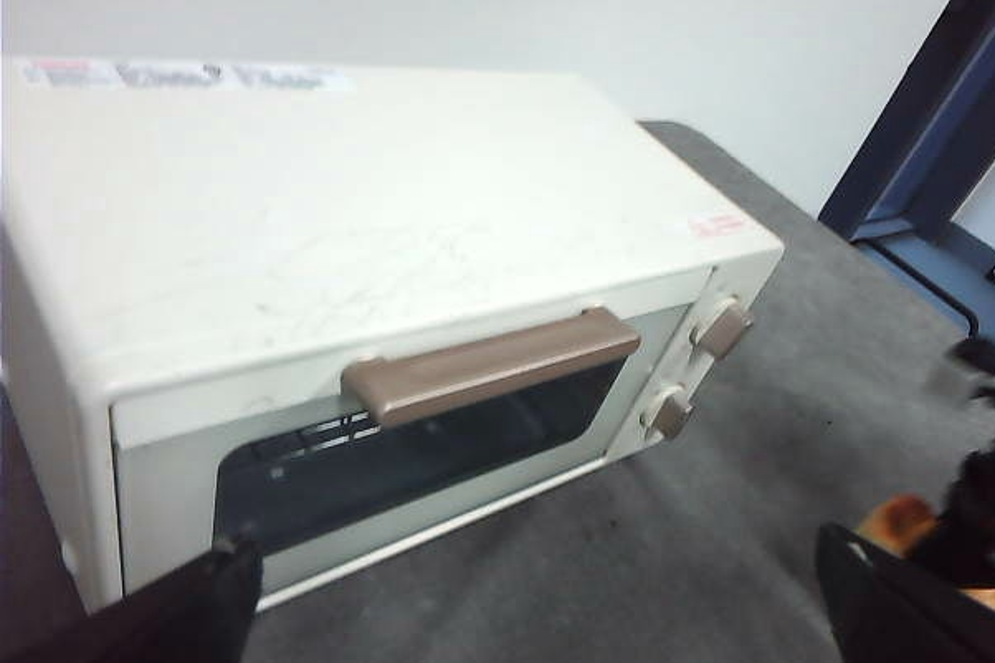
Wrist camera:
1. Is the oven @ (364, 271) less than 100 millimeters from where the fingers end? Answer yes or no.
No
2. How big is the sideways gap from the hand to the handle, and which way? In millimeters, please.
Left 21 millimeters
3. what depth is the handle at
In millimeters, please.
291 millimeters
